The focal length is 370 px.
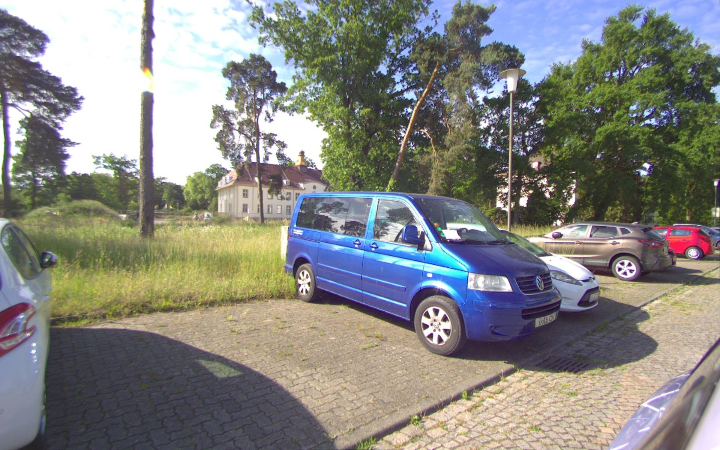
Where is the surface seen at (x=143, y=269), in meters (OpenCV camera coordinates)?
(-4.45, 0.99, 7.82)

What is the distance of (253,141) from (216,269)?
4375 cm

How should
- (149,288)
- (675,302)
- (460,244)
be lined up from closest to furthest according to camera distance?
(460,244), (149,288), (675,302)

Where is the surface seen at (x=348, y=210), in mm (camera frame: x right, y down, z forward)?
(-106, -154, 6050)

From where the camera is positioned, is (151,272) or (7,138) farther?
(7,138)

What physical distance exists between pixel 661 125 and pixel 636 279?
51.0 metres

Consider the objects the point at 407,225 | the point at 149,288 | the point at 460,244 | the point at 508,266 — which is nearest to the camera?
the point at 508,266

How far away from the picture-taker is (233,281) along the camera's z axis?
7256 millimetres

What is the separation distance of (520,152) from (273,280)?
3812cm

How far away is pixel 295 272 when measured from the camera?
281 inches

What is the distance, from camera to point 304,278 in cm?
679

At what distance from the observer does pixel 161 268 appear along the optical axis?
7.03 m

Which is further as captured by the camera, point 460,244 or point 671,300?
point 671,300

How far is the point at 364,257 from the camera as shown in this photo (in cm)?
544

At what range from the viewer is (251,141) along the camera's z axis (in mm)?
47409

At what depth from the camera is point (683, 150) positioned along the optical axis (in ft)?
129

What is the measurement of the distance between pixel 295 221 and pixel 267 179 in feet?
139

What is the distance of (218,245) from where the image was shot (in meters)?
8.88

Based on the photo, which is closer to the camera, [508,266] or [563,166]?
[508,266]

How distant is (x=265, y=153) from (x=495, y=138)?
1168 inches

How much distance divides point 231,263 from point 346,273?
12.1 feet

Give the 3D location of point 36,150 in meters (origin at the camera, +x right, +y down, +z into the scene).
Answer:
(-29.90, -6.31, 34.97)

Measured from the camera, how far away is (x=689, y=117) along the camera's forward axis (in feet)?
149
